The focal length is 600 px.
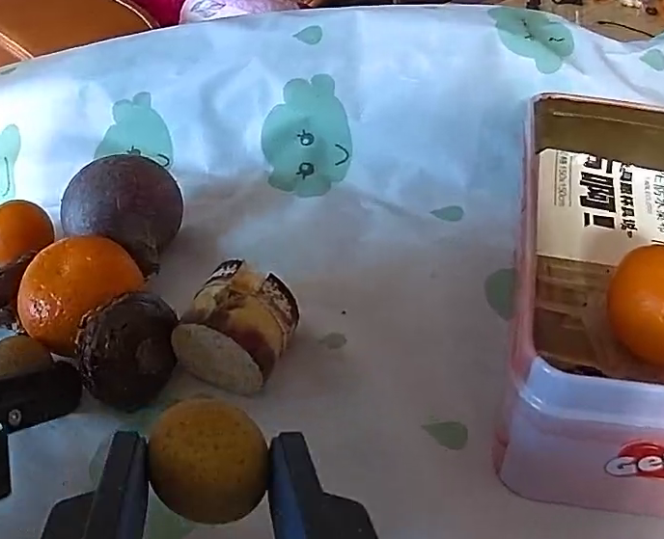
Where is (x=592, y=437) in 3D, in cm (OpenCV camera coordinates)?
(6.2, 3.7, 12.5)

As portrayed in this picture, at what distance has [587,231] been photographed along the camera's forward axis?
227mm

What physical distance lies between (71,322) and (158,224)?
5.7 centimetres

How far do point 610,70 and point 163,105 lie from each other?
0.721 ft

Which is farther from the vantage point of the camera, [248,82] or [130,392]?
[248,82]

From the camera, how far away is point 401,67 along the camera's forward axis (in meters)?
0.26

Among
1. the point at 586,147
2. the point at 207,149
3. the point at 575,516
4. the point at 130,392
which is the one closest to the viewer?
the point at 575,516

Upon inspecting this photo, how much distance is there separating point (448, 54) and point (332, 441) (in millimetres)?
182

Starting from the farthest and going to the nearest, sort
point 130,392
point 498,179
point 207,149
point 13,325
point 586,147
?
point 207,149, point 498,179, point 586,147, point 13,325, point 130,392

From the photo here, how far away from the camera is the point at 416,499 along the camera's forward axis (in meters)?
0.15

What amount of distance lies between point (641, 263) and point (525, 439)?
7.4cm

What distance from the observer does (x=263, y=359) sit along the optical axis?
17.2cm

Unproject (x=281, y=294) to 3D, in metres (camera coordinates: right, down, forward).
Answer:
(-0.016, 0.008, 0.183)

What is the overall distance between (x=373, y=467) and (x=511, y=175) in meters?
0.15

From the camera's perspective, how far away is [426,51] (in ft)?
0.86

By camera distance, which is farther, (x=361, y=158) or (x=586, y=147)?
(x=361, y=158)

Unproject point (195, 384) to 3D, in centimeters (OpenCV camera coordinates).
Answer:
(-4.4, 3.8, 18.8)

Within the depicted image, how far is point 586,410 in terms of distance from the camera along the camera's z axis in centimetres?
12.2

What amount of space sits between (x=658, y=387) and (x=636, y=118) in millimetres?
148

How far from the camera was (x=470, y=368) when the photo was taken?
0.18 m

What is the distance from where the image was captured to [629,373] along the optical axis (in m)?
0.17

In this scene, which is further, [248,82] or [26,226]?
[248,82]

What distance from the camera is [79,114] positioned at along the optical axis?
29.7 cm
